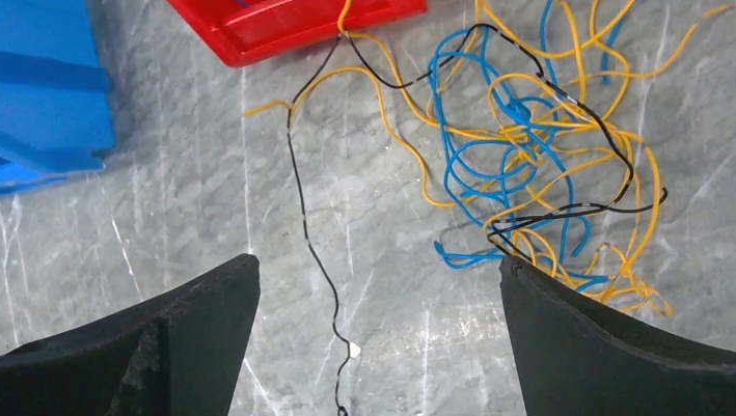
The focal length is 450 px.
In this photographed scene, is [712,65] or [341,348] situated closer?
[712,65]

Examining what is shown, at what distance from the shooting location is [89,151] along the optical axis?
1.073ft

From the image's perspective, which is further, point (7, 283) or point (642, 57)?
point (7, 283)

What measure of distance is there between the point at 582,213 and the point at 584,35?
0.277ft

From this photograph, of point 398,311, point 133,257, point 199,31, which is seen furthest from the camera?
point 133,257

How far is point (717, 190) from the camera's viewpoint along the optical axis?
0.192 meters

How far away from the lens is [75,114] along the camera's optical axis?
0.321 meters

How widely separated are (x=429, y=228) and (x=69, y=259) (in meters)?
0.323

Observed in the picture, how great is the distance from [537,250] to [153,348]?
192mm

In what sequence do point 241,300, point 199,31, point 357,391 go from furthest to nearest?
point 357,391 > point 199,31 > point 241,300

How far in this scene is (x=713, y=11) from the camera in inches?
7.16

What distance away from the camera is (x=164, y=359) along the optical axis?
0.091 meters

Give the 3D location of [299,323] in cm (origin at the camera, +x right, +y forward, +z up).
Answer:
(-4.5, 30.1, -7.6)

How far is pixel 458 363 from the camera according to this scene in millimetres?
257

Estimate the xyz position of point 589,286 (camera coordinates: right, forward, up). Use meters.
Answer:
(0.112, 0.221, -0.040)

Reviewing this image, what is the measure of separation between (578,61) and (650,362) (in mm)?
184

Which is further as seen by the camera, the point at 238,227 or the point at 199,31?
the point at 238,227

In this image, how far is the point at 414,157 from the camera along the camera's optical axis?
0.824 ft

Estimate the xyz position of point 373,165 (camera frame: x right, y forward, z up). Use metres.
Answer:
(0.003, 0.263, 0.025)

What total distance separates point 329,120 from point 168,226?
156mm

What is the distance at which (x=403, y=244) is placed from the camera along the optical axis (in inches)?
10.29

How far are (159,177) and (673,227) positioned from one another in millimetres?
326

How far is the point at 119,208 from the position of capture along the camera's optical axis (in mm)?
359
